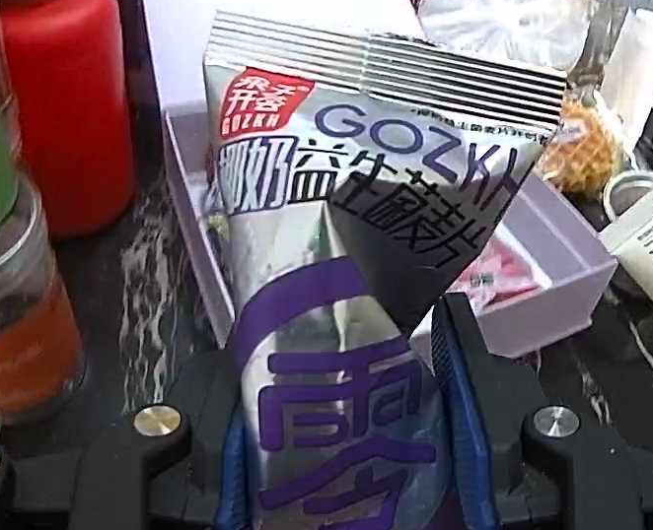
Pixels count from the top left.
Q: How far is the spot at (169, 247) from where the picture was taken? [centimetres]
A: approx. 39.1 cm
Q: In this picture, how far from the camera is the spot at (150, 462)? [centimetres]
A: approx. 7.8 cm
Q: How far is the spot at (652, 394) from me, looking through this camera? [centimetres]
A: approx. 33.2 cm
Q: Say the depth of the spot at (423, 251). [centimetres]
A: approx. 9.9 cm
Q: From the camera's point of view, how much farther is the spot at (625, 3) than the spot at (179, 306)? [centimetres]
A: approx. 37.6 cm
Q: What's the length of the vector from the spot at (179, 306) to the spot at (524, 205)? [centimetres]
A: approx. 23.8 cm
